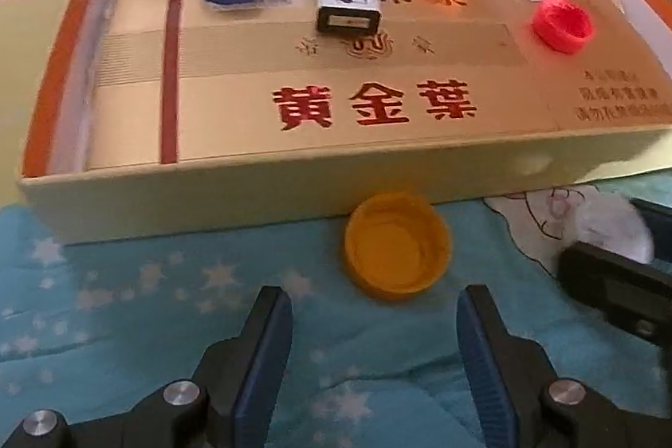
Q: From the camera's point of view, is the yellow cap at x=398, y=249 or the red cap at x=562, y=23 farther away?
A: The red cap.
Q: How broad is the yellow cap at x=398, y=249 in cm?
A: It measures about 3.1 cm.
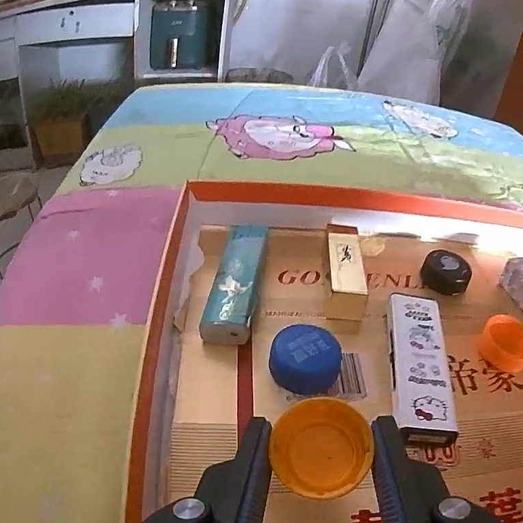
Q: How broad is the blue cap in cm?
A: It measures about 2.9 cm.
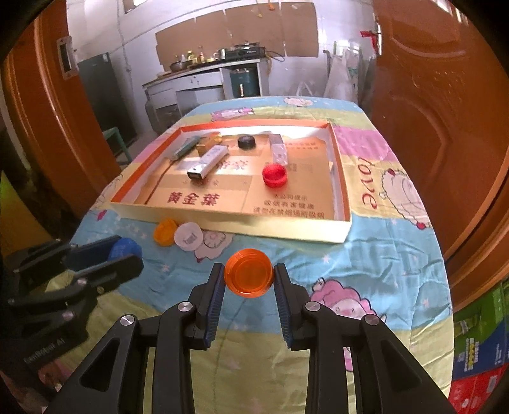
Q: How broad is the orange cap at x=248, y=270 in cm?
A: It measures about 2.9 cm.
